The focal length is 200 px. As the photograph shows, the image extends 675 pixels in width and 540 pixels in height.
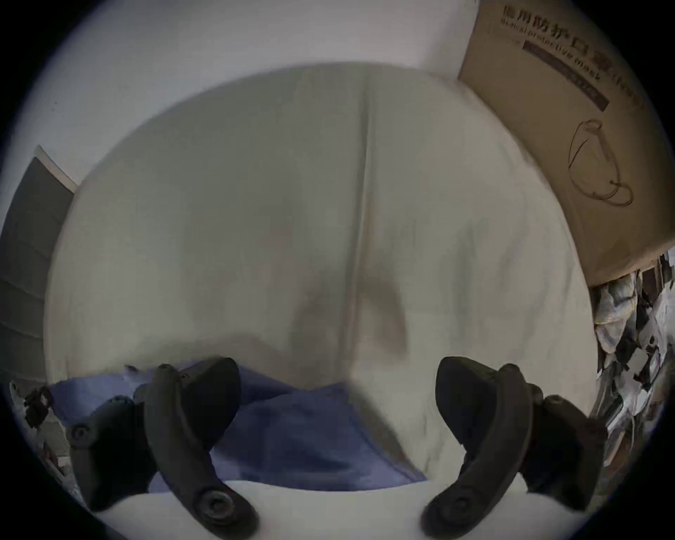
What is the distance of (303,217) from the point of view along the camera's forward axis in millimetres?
147

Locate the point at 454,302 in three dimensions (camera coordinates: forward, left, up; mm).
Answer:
(126, -83, -23)

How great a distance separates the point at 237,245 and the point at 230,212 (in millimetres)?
35

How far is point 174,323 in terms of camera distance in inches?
4.75

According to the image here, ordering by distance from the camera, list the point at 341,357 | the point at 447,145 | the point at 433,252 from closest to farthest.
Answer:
the point at 341,357, the point at 433,252, the point at 447,145

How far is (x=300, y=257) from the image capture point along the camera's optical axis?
136mm

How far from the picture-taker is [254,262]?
0.136 meters

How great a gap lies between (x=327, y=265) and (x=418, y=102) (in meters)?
0.291

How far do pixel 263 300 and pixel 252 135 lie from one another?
0.631 feet

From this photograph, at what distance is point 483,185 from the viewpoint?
0.162m

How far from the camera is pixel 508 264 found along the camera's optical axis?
135mm

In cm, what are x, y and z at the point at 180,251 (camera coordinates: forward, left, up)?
(14.0, 13.7, 1.7)

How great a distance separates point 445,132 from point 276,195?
0.220m

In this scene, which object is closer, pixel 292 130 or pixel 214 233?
pixel 214 233

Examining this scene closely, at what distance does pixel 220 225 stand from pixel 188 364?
11.4cm

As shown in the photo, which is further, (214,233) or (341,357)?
(214,233)

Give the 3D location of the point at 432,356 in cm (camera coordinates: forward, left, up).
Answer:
(11.5, -6.3, -5.7)

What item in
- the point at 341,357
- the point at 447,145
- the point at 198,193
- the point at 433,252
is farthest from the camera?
the point at 447,145

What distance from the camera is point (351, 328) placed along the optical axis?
12.2 cm

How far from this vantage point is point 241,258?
0.137 m

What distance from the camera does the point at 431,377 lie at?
111mm

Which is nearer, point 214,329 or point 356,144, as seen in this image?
point 214,329

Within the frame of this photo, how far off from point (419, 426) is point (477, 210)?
18.5 centimetres
